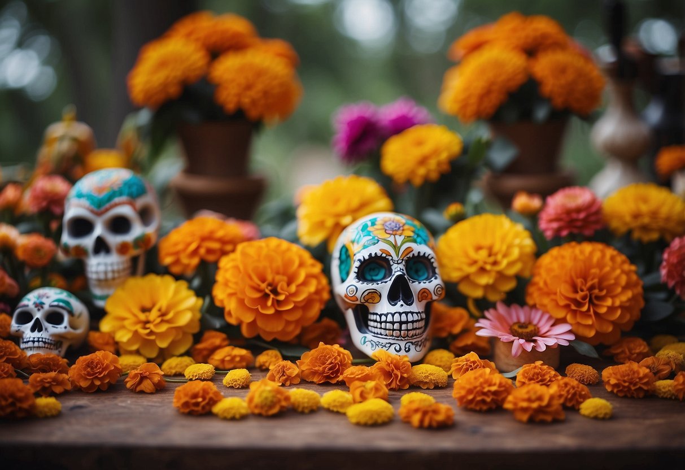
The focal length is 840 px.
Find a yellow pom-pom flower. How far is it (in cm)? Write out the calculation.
Location: (485, 255)
Edges: (438, 261), (536, 249)
Size in the image = √((536 - 438)² + (261 - 249)²) = 99 px
True size ≈ 7.2 cm
Distance from the camera = focal length · true size / size in the image = 840 · 7.2 / 99 = 61.1 cm
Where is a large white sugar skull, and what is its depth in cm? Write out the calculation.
Location: (387, 283)
Edges: (377, 214), (398, 353)
Size in the image = √((398 - 377)² + (353 - 214)²) = 141 px
True size ≈ 10.0 cm
Distance from the camera = focal length · true size / size in the image = 840 · 10.0 / 141 = 59.6 cm
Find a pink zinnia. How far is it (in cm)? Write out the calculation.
Location: (524, 328)
Edges: (478, 320), (575, 337)
Size in the image = √((575 - 478)² + (337 - 320)²) = 98 px
True size ≈ 6.9 cm
Distance from the camera = focal length · true size / size in the image = 840 · 6.9 / 98 = 59.1 cm
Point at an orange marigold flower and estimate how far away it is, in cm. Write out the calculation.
Location: (271, 289)
Edges: (216, 281), (328, 296)
Size in the image = √((328 - 216)² + (296 - 281)²) = 113 px
True size ≈ 8.1 cm
Distance from the camera = focal length · true size / size in the image = 840 · 8.1 / 113 = 60.2 cm
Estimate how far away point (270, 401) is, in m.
0.523
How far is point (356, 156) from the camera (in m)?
0.785
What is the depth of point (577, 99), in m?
0.747
